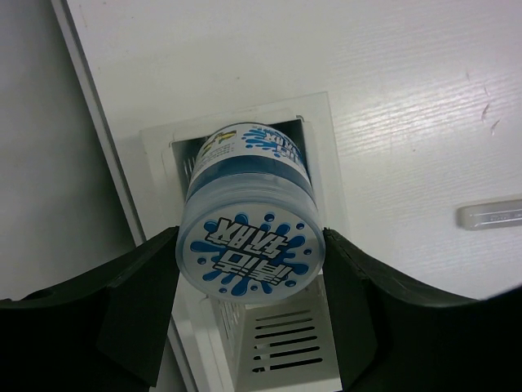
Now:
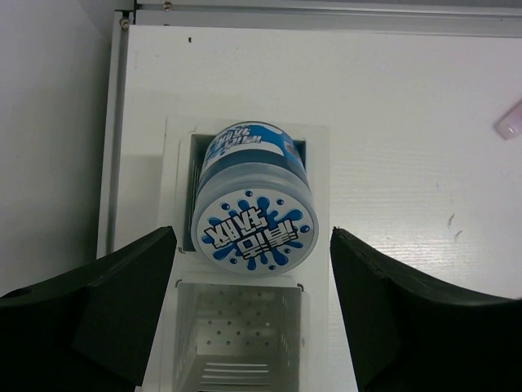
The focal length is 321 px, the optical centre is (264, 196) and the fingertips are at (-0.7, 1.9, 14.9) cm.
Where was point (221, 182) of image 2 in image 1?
[203, 202]
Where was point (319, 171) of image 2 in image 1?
[321, 143]
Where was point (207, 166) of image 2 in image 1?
[192, 179]
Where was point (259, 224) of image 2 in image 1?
[250, 245]
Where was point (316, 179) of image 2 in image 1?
[320, 150]
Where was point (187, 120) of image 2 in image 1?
[162, 130]
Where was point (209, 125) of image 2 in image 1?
[187, 128]
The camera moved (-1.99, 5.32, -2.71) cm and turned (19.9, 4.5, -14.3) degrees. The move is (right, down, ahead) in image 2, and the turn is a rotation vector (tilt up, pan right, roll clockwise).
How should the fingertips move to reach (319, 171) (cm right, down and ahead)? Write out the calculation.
In image 1: (321, 143)
Lens distortion: small
Without the rotation = (321, 143) rotated by (-19.9, -4.5, 14.3) degrees = (293, 267)
Disparity in y = 267 − 171 = 96 px
Pixels from centre = 267 − 196 = 71 px
Depth = (focal length × move down − pixels from centre × move ahead) ÷ disparity = (321 × 5.32 − 71 × (-2.71)) ÷ 96 = (1707.72 − (-192.41)) ÷ 96 = 1900.13 ÷ 96 = 19.8 cm
Right of the camera = (x − centre x) × depth ÷ focal length = (319 − 264) × 19.8 ÷ 321 = 3.4 cm
Down from the camera = (y − centre y) × depth ÷ focal length = (171 − 196) × 19.8 ÷ 321 = -1.5 cm
From the fingertips = (right, down, depth) − fingertips = (3.4, -1.5, 19.8) − (-0.7, 1.9, 14.9) = (4.1, -3.4, 4.9) cm
Between the fingers? no
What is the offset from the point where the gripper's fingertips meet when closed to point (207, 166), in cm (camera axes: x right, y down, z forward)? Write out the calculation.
In image 1: (192, 179)
Lens distortion: small
Without the rotation = (192, 179) rotated by (-19.9, -4.5, 14.3) degrees = (155, 271)
Disparity in y = 271 − 166 = 105 px
Pixels from centre = 271 − 196 = 75 px
Depth = (focal length × move down − pixels from centre × move ahead) ÷ disparity = (321 × 5.32 − 75 × (-2.71)) ÷ 105 = (1707.72 − (-203.25)) ÷ 105 = 1910.97 ÷ 105 = 18.2 cm
Right of the camera = (x − centre x) × depth ÷ focal length = (207 − 264) × 18.2 ÷ 321 = -3.2 cm
Down from the camera = (y − centre y) × depth ÷ focal length = (166 − 196) × 18.2 ÷ 321 = -1.7 cm
From the fingertips = (right, down, depth) − fingertips = (-3.2, -1.7, 18.2) − (-0.7, 1.9, 14.9) = (-2.5, -3.6, 3.3) cm
Between the fingers? no
